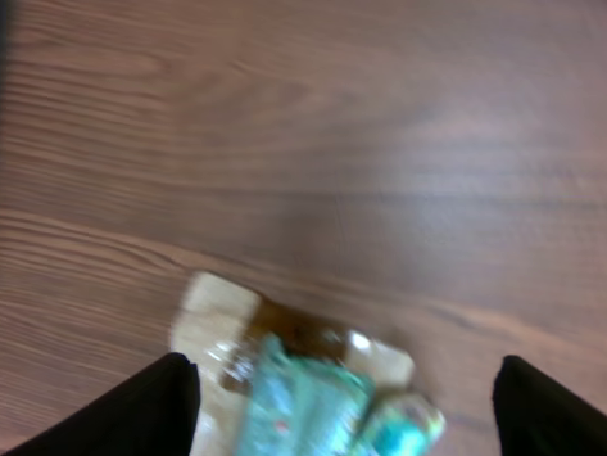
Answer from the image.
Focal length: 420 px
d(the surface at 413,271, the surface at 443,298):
0.027 metres
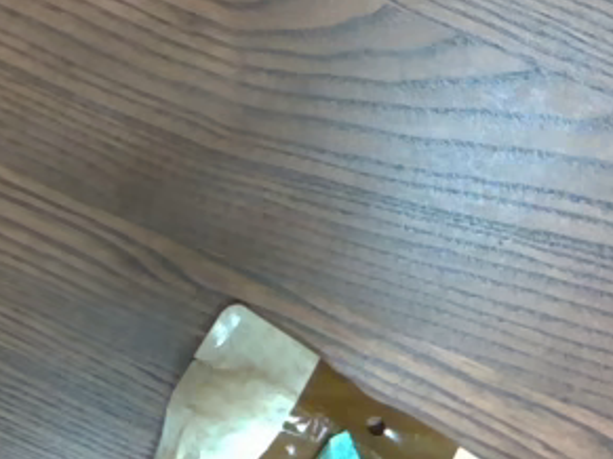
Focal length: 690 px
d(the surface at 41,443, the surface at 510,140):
0.233 metres
